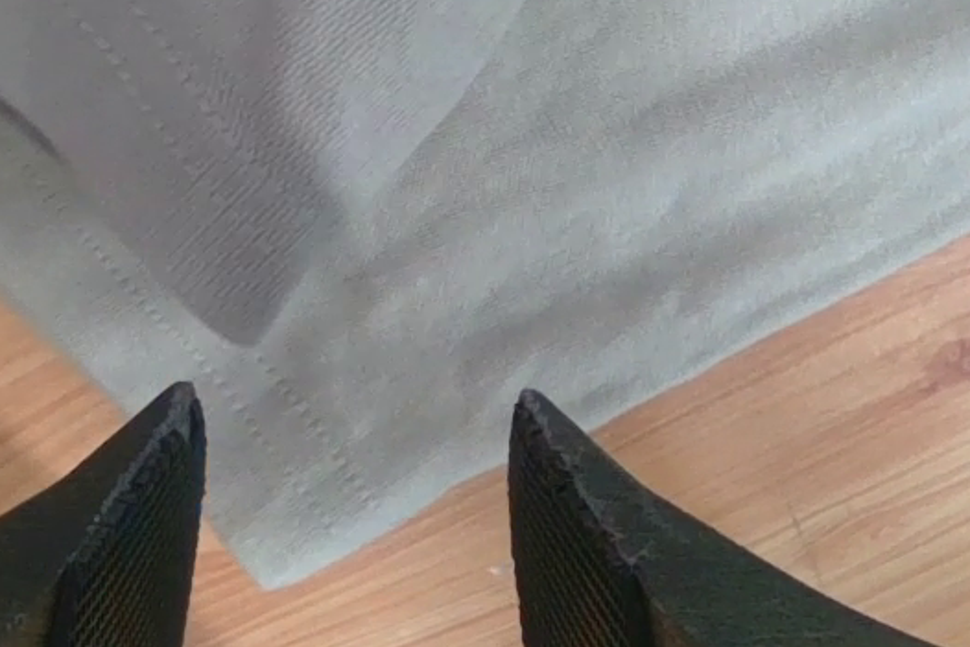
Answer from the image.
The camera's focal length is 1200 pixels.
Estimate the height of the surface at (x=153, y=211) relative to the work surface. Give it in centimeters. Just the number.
2
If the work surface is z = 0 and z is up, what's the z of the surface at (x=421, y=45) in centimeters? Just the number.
2
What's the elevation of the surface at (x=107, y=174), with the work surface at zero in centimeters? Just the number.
2
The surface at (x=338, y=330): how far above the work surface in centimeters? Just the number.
0
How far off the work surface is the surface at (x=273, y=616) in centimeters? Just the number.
0
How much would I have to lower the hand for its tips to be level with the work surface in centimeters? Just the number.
4
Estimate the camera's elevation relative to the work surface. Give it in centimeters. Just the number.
16
